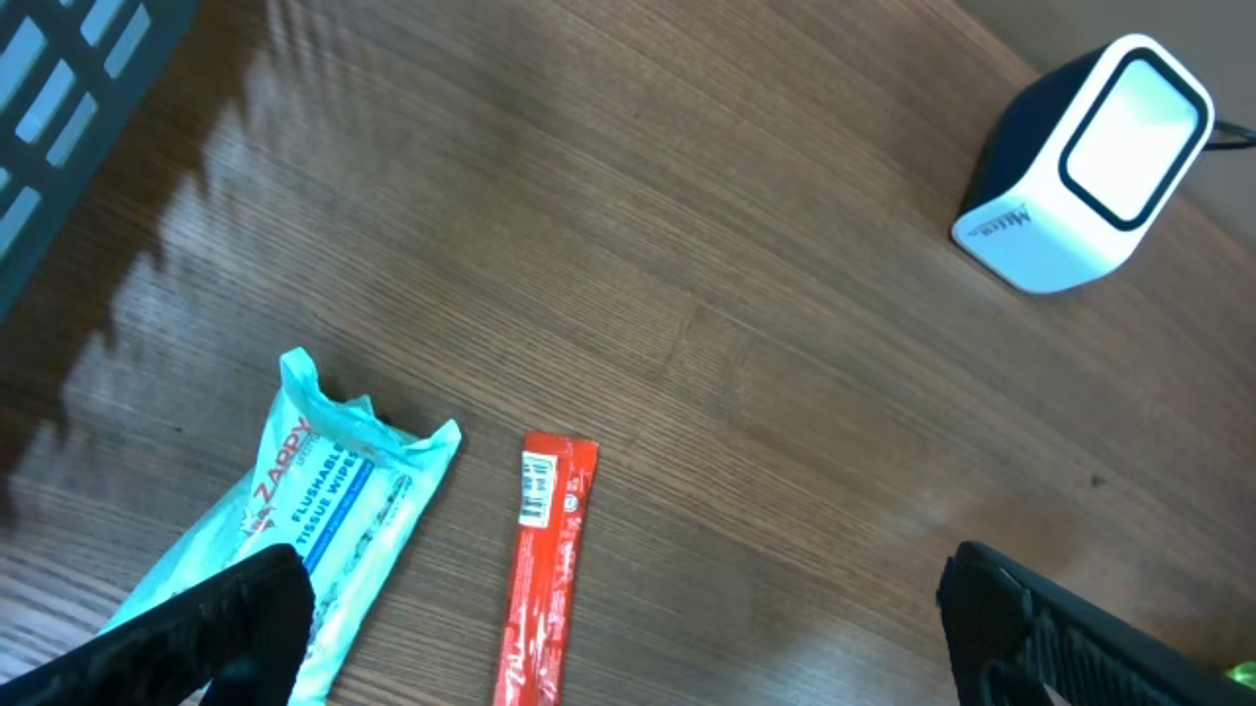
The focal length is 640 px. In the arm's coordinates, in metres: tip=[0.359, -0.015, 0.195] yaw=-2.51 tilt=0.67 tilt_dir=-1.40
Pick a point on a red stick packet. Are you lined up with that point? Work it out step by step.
Red stick packet: at (560, 459)
Where the gripper would land if lowered straight down: (475, 484)
Offset right in the picture ≈ 0.037 m
Offset up in the picture ≈ 0.011 m
Picture right, in the arm's axes = (cos(yaw), sin(yaw)) = (cos(-2.51), sin(-2.51)) = (-0.807, -0.590)
Picture up, in the arm's axes = (-sin(yaw), cos(yaw)) = (0.590, -0.807)
Move = offset right × picture right + offset up × picture up = 0.037 × (-0.807, -0.590) + 0.011 × (0.590, -0.807) = (-0.023, -0.031) m
Goal = tip + move = (0.359, -0.015) + (-0.023, -0.031) = (0.336, -0.046) m
Distance to move = √((-0.023)² + (-0.031)²) = 0.039 m
Lined up (within 0.02 m)? 0.039 ≥ 0.02, so no
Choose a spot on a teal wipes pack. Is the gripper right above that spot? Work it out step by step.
Teal wipes pack: at (334, 493)
Where the gripper would land if lowered straight down: (475, 484)
Offset right in the picture ≈ -0.056 m
Offset up in the picture ≈ -0.001 m
Picture right, in the arm's axes = (cos(yaw), sin(yaw)) = (cos(-2.51), sin(-2.51)) = (-0.807, -0.590)
Picture up, in the arm's axes = (-sin(yaw), cos(yaw)) = (0.590, -0.807)
Move = offset right × picture right + offset up × picture up = -0.056 × (-0.807, -0.590) + (-0.001) × (0.590, -0.807) = (0.045, 0.034) m
Goal = tip + move = (0.359, -0.015) + (0.045, 0.034) = (0.404, 0.019) m
Distance to move = √(0.045² + 0.034²) = 0.056 m
Lined up (within 0.02 m)? 0.056 ≥ 0.02, so no
